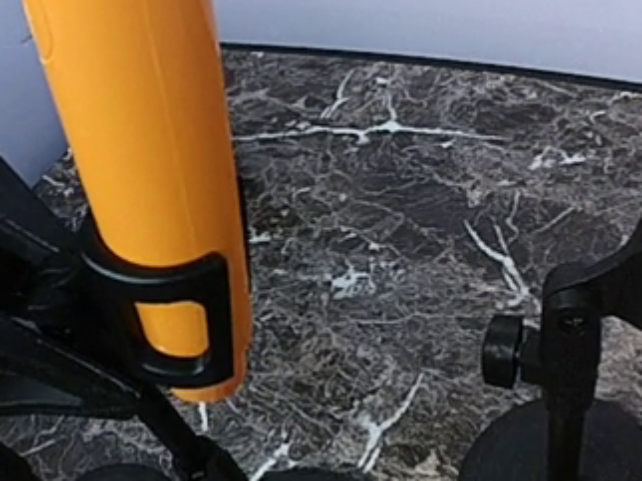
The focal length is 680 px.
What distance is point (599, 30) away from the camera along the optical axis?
529mm

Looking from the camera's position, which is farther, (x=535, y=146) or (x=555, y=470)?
(x=535, y=146)

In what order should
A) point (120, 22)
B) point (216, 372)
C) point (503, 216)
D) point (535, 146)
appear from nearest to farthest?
point (120, 22) → point (216, 372) → point (503, 216) → point (535, 146)

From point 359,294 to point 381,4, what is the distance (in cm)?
30.8

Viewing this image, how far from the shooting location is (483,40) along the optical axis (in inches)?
23.69

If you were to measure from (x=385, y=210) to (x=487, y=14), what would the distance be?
213 mm

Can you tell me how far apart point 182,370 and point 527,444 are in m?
0.251

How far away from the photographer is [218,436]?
429 mm

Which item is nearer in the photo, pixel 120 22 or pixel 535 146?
pixel 120 22

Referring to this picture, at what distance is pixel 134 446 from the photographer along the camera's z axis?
1.437 feet

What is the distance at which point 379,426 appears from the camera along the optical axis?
403mm

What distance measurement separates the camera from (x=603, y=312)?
214mm

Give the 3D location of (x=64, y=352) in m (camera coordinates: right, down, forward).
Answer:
(-0.068, 0.031, 0.173)

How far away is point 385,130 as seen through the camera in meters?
0.574

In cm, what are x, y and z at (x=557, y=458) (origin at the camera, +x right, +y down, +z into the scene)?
(11.0, 9.9, 29.2)

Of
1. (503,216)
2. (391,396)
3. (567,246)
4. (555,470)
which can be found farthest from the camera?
(503,216)

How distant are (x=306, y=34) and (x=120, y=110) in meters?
0.637

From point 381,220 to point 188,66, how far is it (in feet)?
1.339

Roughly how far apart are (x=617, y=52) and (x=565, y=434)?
38.7 centimetres

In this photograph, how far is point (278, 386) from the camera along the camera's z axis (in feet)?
1.449

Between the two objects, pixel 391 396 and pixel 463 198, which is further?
pixel 463 198

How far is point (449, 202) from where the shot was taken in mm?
502

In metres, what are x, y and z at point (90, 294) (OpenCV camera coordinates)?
(-0.061, 0.015, 0.175)
